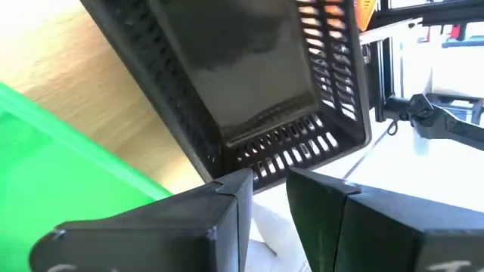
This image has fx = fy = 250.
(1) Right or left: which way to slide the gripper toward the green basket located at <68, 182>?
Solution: left
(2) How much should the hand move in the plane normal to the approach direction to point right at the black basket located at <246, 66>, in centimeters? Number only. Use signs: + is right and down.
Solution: -0.9, -4.0
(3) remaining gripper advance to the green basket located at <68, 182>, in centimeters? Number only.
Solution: 6.4
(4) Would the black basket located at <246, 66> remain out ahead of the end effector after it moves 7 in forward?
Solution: No.
